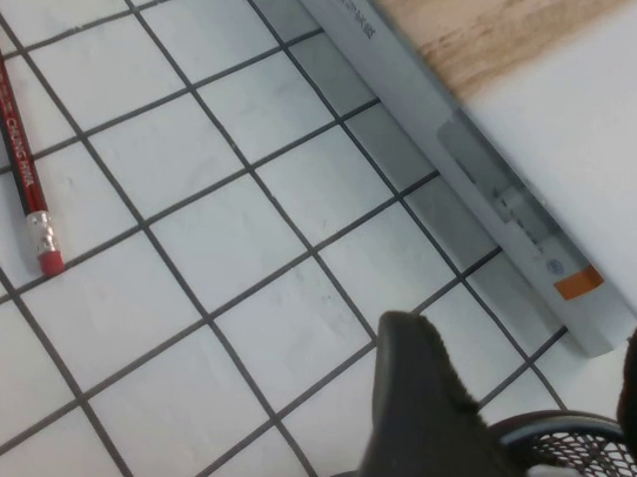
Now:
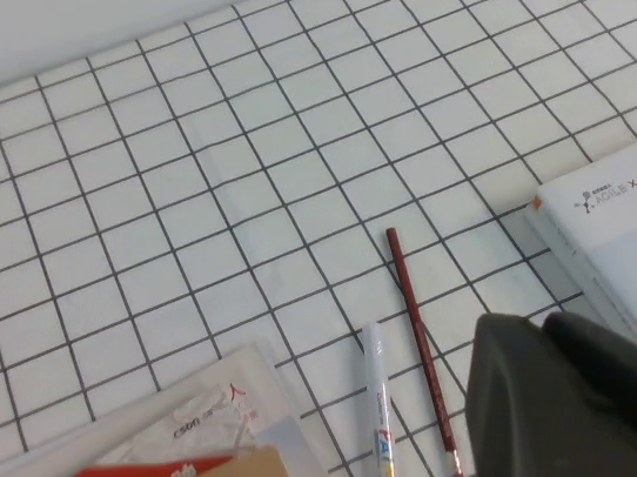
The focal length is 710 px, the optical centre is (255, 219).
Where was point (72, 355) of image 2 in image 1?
out of view
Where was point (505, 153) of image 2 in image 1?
out of view
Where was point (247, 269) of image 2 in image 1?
out of view
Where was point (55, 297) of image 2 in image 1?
out of view
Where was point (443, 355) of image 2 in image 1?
[27, 51]
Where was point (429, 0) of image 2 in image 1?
out of view
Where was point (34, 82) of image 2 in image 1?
out of view
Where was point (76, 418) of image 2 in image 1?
out of view
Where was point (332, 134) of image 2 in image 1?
out of view
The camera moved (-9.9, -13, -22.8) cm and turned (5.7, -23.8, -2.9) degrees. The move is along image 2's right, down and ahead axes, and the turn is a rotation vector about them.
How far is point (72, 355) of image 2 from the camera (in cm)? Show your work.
Match in image 1: out of view, so can't triangulate
Estimated depth ~ 51.4 cm
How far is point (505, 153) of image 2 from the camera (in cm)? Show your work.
Match in image 1: out of view, so can't triangulate
Estimated depth ~ 57.5 cm
